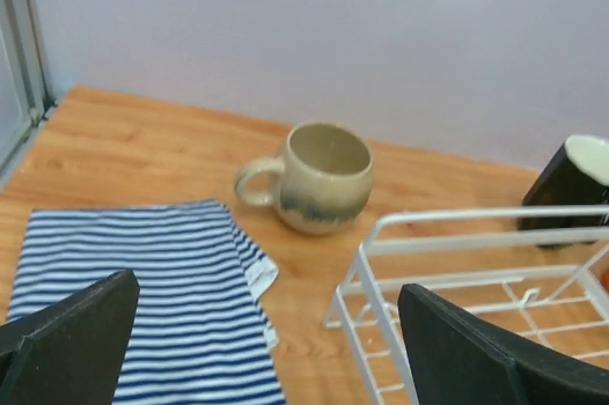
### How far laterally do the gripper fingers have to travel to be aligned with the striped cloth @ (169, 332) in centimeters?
left 8.0 cm

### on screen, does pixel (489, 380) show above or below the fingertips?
below

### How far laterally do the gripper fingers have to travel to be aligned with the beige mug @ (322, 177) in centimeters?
right 4.3 cm

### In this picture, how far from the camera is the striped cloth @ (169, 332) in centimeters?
approximately 35.7 cm

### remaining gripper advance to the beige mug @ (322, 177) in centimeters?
approximately 21.0 cm

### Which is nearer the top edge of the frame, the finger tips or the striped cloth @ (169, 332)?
the finger tips

